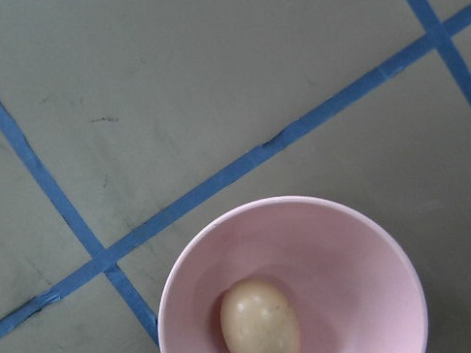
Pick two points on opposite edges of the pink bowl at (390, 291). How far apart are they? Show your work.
Real span ≈ 13.4 cm
Opposite edges: (158, 325), (427, 325)
Apparent span = 427 - 158 = 269 px
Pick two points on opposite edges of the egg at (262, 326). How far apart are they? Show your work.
Real span ≈ 4.5 cm
Opposite edges: (228, 350), (292, 307)
Apparent span = √((292 - 228)² + (350 - 307)²) = 77 px
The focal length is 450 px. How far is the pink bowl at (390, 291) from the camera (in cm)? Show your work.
Depth = focal length × real span / apparent span = 450 × 13.4 / 269 = 22.4 cm
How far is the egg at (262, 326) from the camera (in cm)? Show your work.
Depth = focal length × real span / apparent span = 450 × 4.5 / 77 = 26.3 cm
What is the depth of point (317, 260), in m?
0.268
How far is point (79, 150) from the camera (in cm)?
27.5
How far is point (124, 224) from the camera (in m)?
0.279
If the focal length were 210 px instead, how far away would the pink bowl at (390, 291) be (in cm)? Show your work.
Depth = focal length × real span / apparent span = 210 × 13.4 / 269 = 10.5 cm
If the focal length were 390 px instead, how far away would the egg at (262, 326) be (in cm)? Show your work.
Depth = focal length × real span / apparent span = 390 × 4.5 / 77 = 22.8 cm
